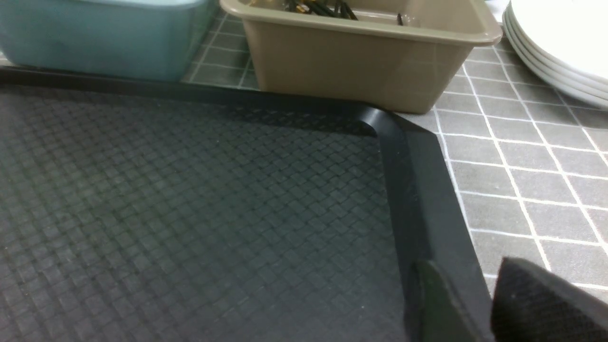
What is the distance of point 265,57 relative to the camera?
0.367 metres

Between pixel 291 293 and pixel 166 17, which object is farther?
pixel 166 17

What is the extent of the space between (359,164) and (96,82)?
243 millimetres

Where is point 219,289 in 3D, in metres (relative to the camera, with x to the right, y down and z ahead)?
(-0.052, 0.063, 0.243)

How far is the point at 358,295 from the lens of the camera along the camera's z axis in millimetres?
249

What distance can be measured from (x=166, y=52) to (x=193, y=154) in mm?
114

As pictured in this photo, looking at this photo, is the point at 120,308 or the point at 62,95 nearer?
the point at 120,308

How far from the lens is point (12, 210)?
27.1cm

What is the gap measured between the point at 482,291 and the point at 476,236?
7.9 centimetres

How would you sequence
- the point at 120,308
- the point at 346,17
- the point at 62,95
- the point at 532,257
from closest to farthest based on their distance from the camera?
the point at 120,308 → the point at 532,257 → the point at 62,95 → the point at 346,17

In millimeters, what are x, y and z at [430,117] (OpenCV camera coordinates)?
(112, -58, 411)

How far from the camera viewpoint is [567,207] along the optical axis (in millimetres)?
330

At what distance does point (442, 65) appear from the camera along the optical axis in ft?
1.184

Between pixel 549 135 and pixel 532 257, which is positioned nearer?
pixel 532 257

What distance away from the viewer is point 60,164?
1.006ft

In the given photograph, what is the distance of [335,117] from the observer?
0.386 m

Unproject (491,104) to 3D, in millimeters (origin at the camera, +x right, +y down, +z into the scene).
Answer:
(181, -76, 438)

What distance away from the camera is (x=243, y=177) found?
0.314 m

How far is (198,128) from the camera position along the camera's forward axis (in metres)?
0.355

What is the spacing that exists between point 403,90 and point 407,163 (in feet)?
0.323

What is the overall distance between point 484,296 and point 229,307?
0.136 metres

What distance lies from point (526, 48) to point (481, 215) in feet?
0.778

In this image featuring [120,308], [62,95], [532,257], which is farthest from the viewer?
[62,95]
